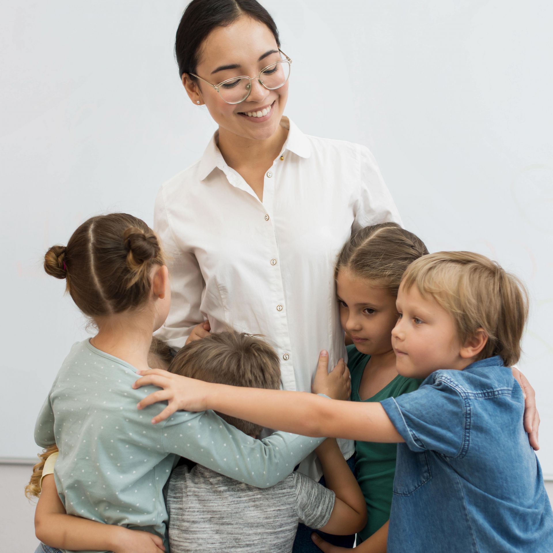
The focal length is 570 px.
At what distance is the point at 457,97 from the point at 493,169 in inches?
11.8

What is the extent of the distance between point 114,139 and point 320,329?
4.47ft

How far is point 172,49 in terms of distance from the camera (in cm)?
221

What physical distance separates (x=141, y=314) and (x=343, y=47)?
147 cm

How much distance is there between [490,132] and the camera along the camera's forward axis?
2131mm

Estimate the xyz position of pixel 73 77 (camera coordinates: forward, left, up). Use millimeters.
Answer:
(2232, 798, 782)

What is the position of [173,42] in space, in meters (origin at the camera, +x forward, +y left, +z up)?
(2.19, 0.40, 0.91)

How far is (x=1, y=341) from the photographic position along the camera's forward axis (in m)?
2.37

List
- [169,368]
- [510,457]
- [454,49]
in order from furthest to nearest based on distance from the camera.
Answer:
[454,49] → [169,368] → [510,457]

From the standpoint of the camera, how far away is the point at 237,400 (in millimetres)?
1027

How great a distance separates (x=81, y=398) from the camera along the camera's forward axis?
42.0 inches

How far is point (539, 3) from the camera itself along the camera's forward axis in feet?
6.71

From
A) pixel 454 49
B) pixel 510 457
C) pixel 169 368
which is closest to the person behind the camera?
pixel 510 457

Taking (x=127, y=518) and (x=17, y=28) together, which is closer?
(x=127, y=518)

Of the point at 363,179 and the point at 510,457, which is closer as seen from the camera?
the point at 510,457

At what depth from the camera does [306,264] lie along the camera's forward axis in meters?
1.31

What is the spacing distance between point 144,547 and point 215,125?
1.62m

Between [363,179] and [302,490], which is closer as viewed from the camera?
[302,490]

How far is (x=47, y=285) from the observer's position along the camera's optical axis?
7.73 feet

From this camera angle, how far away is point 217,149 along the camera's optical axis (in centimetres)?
140

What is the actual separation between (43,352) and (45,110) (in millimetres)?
990

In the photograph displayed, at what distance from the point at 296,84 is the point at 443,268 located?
1.33m

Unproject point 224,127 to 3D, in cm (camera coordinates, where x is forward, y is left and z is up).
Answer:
(134, 12, 35)
